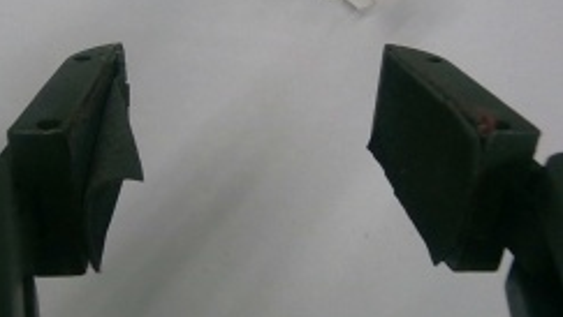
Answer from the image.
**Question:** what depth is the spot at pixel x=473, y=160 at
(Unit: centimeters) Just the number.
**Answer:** 8.3

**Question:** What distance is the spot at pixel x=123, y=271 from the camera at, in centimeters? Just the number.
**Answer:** 14.5

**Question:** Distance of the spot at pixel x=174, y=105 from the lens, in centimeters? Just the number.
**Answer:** 16.0

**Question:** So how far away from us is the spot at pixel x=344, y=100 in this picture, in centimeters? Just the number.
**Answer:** 17.4

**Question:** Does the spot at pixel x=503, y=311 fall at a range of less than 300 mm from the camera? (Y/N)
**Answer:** Y

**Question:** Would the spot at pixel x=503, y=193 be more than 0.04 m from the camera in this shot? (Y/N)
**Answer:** Y

